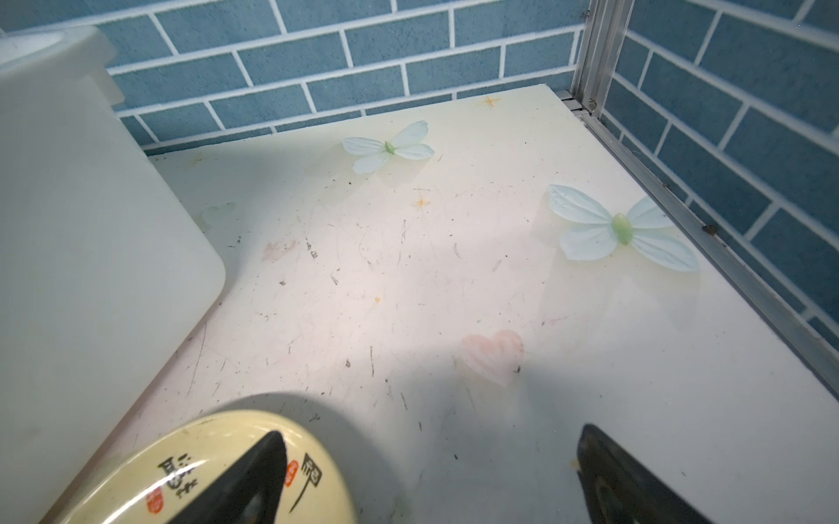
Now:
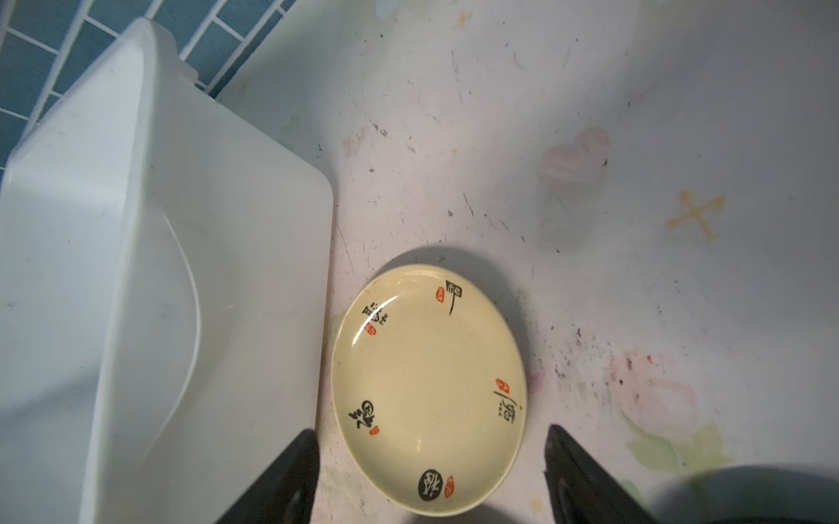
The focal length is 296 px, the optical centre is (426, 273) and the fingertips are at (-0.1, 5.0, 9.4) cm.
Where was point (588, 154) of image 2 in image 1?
[503, 355]
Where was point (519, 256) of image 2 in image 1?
[410, 448]
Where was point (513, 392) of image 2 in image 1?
out of view
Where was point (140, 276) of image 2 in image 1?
out of view
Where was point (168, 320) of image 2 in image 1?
out of view
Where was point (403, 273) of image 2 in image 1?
[253, 422]
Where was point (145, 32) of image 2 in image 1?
[80, 33]
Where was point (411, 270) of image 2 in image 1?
[266, 421]
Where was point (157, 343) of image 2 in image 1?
out of view
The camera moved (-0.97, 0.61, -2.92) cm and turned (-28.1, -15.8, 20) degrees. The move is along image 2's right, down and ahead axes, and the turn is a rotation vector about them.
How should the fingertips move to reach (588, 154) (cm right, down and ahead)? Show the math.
Same point in image 1: (503, 355)
Lens distortion: small
Without the rotation = (503, 355) rotated by (28.1, 15.8, -20) degrees = (601, 158)
Shift in x = 601 - 588 = 13 px
Pixels from centre = 601 - 426 = 175 px
Depth = (focal length · move right - pixels from centre · move ahead) / shift = (296 · (-0.97) - 175 · (-2.92)) / 13 = (-287.12 - (-511)) / 13 = 223.88 / 13 = 17.2 cm
Right of the camera ≈ 9.4 cm
Down from the camera ≈ -6.5 cm
Offset = (right, down, depth) - fingertips = (9.4, -6.5, 17.2) - (-0.1, 5.0, 9.4) = (9.5, -11.5, 7.8) cm
Between the fingers? no
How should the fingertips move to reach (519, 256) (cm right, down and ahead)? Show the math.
Same point in image 1: (410, 448)
Lens distortion: small, but non-square pixels can throw off triangulation
Estimated depth ≈ 19.3 cm
Right of the camera = (x - centre x) · depth / focal length = (519 - 426) · 19.3 / 296 = 6.1 cm
Down from the camera = (y - centre y) · depth / focal length = (256 - 273) · 19.3 / 296 = -1.1 cm
Offset = (right, down, depth) - fingertips = (6.1, -1.1, 19.3) - (-0.1, 5.0, 9.4) = (6.2, -6.1, 9.9) cm
Between the fingers? no
